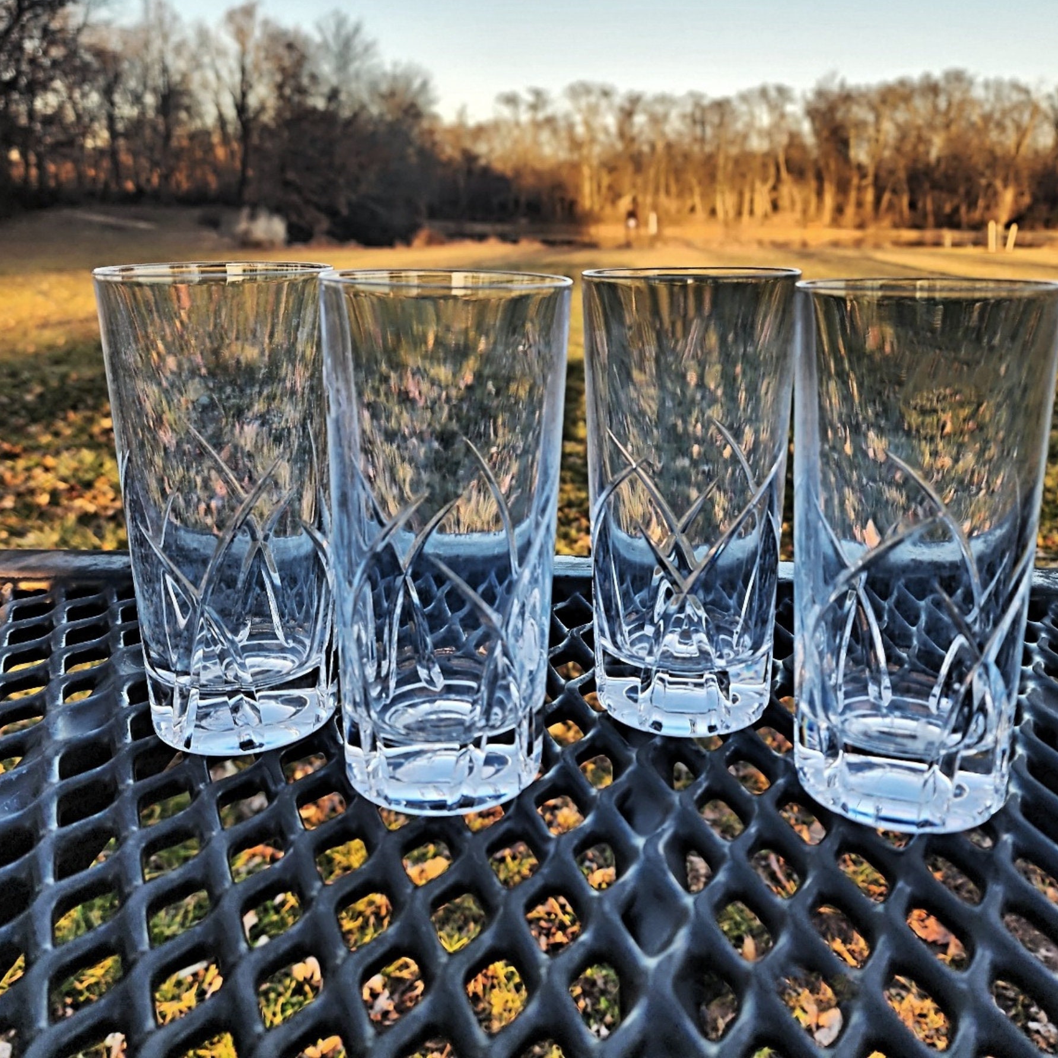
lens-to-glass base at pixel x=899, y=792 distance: 37.0 cm
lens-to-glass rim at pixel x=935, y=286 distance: 36.4 cm
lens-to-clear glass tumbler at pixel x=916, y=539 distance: 37.1 cm
